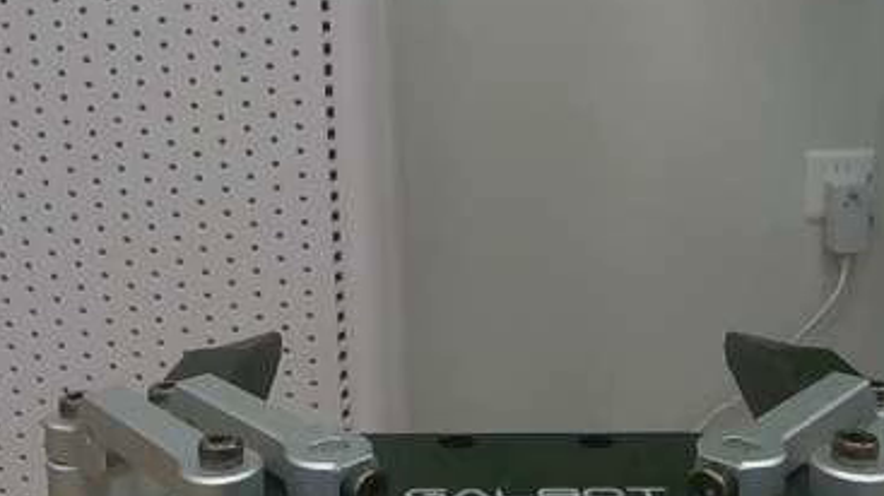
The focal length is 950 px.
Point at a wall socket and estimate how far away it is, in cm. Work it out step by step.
Pixel: (829, 167)
Endpoints: (805, 185), (873, 185)
Size in the image = 873 - 805 = 68 px
Actual size: about 8.0 cm
Depth = focal length * actual size / size in the image = 950 * 8.0 / 68 = 111.8 cm
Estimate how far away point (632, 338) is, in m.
1.194
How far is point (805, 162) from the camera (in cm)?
115.7
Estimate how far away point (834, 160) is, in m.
1.151
